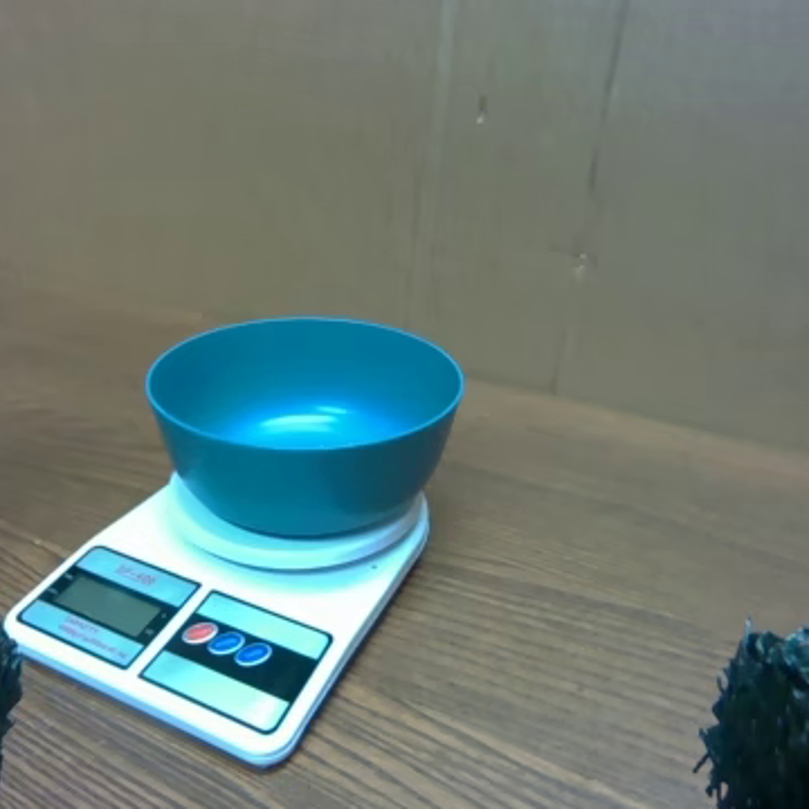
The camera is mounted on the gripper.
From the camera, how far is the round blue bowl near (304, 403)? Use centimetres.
I'd say 46.8 cm.
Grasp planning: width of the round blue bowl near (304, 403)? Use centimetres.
Somewhere near 13.6 cm.
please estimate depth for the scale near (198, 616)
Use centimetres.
33.8 cm.
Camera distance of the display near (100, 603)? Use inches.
Roughly 13.6 in from the viewpoint.
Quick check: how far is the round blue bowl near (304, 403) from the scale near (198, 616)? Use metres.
Around 0.168 m.
